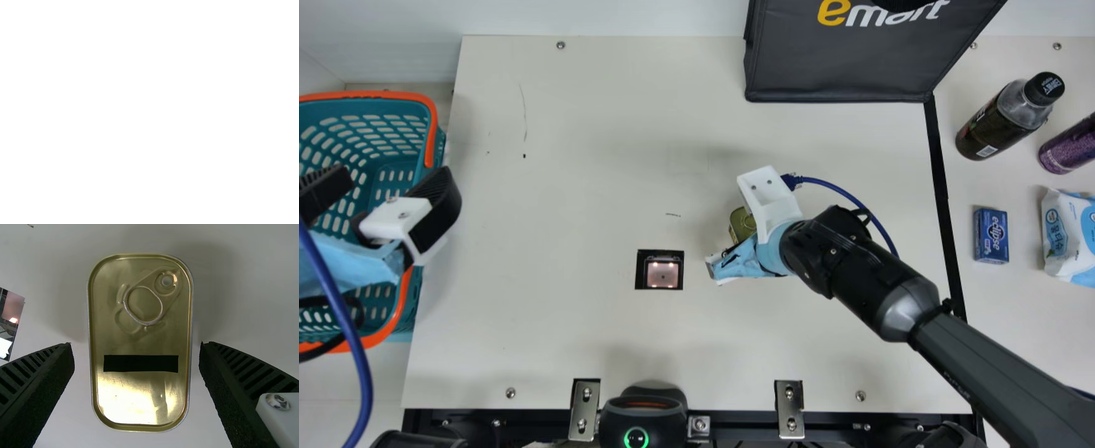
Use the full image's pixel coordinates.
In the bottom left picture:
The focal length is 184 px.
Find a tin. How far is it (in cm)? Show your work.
Position in the image: (140, 394)
Edges: (137, 431), (141, 254)
Apparent size = √((141 - 137)² + (431 - 254)²) = 177 px
Actual size ≈ 10.9 cm
Depth = focal length × actual size / apparent size = 184 × 10.9 / 177 = 11.3 cm
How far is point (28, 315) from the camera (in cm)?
15.5
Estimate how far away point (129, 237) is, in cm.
14.3
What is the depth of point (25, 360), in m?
0.089
